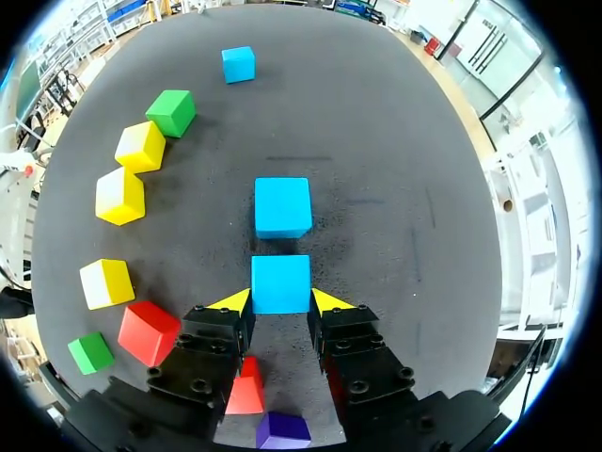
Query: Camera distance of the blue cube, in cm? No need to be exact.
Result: About 10 cm from the camera.
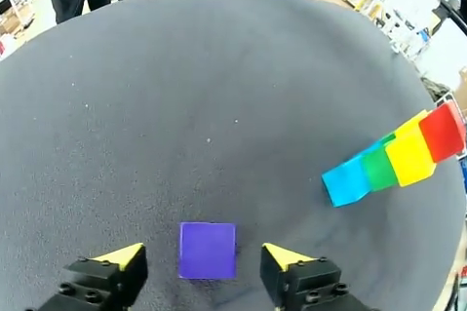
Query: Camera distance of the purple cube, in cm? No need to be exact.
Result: About 10 cm from the camera.
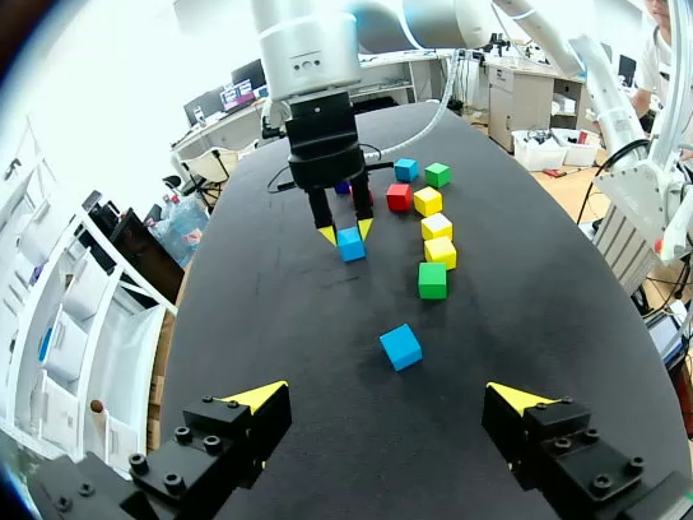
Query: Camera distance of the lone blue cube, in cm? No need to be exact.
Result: About 25 cm from the camera.
